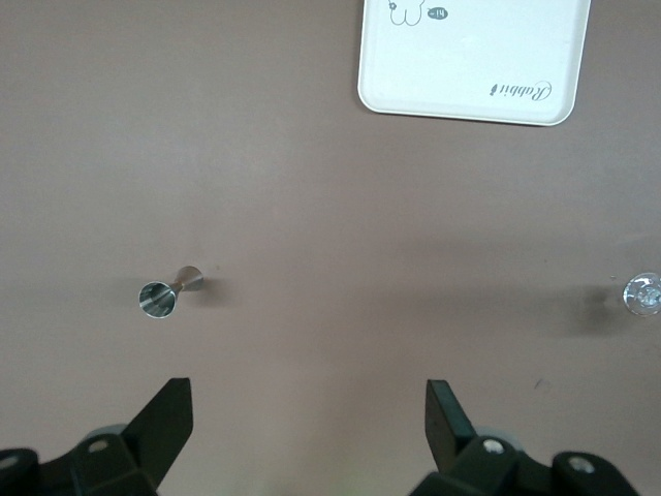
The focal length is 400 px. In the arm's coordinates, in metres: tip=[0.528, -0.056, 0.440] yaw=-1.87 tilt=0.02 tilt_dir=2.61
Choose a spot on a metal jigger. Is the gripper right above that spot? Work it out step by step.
Metal jigger: at (157, 295)
Spot straight below the gripper: (328, 260)
Gap right in the image ≈ -0.224 m
Gap up in the image ≈ -0.029 m
Image right, in the arm's axes = (cos(yaw), sin(yaw)) = (cos(-1.87), sin(-1.87)) = (-0.295, -0.956)
Image up, in the arm's axes = (-sin(yaw), cos(yaw)) = (0.956, -0.295)
Move = gap right · image right + gap up · image up = -0.224 · (-0.295, -0.956) + (-0.029) · (0.956, -0.295) = (0.038, 0.223) m
New position = tip + move = (0.528, -0.056) + (0.038, 0.223) = (0.566, 0.167) m
Distance to move = √(0.038² + 0.223²) = 0.226 m
Lined up (within 0.02 m)? 0.226 ≥ 0.02, so no
